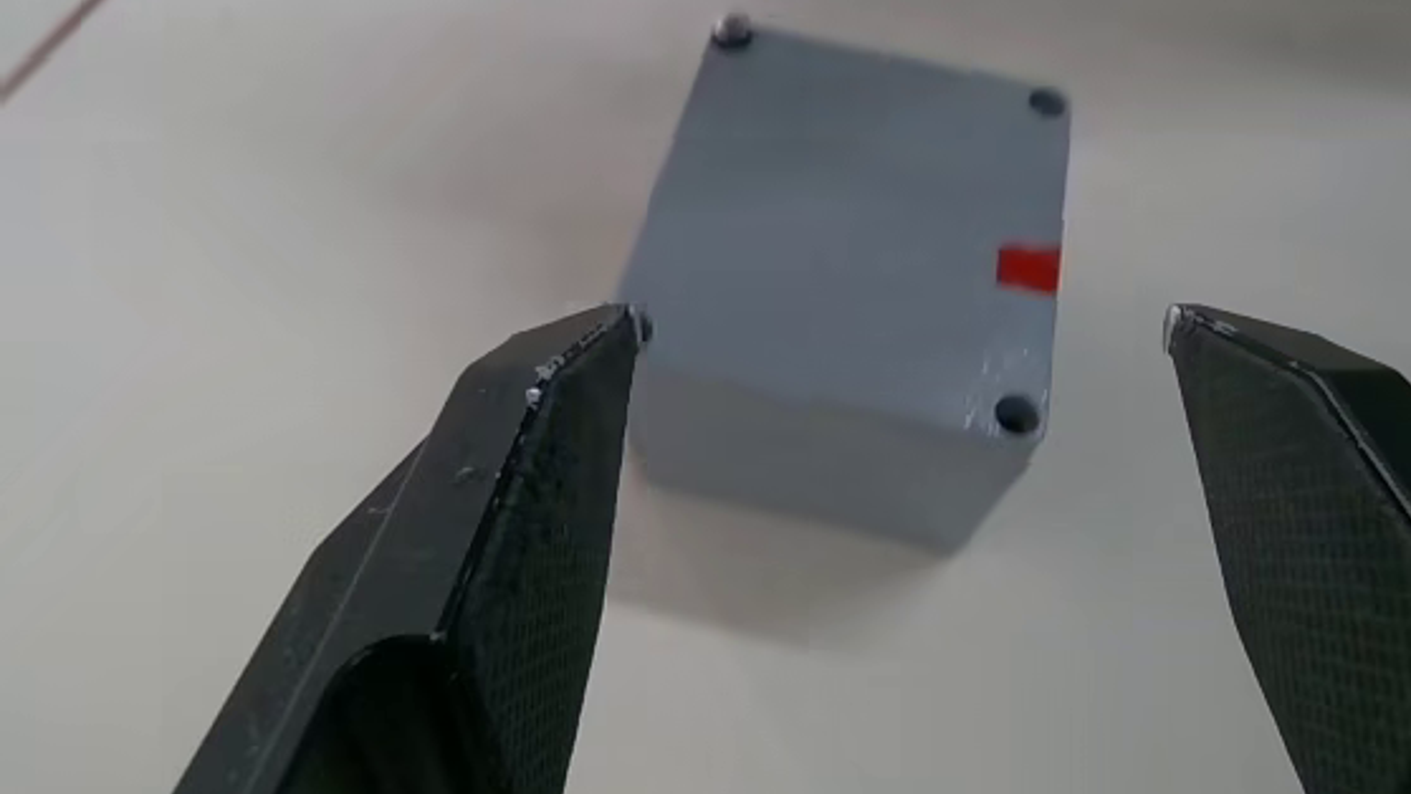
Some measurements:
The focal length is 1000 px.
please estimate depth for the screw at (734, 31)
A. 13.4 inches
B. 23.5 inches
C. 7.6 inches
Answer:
C. 7.6 inches
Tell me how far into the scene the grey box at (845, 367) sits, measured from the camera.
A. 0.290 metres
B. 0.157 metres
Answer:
B. 0.157 metres
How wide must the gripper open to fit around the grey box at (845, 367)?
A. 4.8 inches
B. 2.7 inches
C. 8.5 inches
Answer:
B. 2.7 inches
